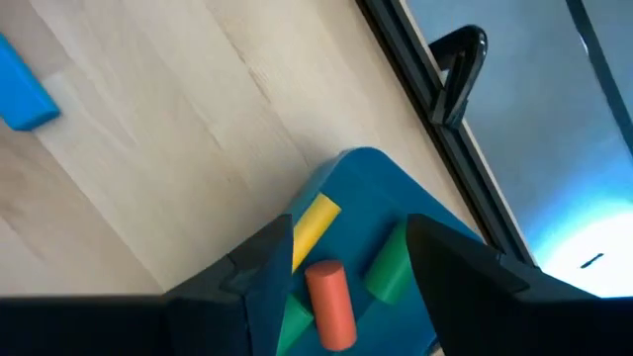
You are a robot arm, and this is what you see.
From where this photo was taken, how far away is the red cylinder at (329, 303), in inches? 9.2 in
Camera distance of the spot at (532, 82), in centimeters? 132.4 cm
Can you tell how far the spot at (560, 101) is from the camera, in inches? 53.7 in
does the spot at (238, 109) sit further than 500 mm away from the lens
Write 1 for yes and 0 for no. 0
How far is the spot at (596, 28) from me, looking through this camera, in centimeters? 135.8 cm
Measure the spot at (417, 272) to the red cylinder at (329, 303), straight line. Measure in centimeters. 15.3 cm
